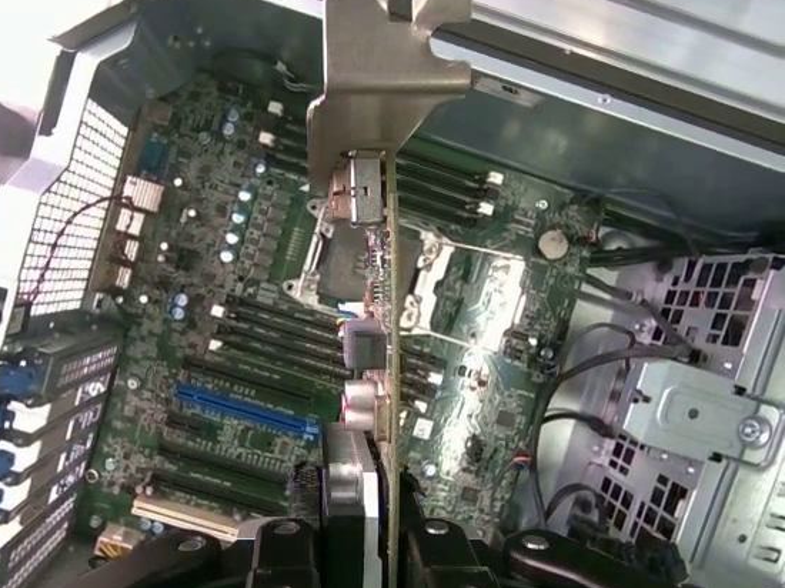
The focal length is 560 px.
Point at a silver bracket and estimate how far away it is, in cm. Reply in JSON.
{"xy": [387, 80], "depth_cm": 10.0}
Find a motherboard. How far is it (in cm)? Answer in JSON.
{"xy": [240, 294], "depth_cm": 37.4}
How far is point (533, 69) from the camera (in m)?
0.223
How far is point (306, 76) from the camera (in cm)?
32.5
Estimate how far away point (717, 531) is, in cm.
31.1
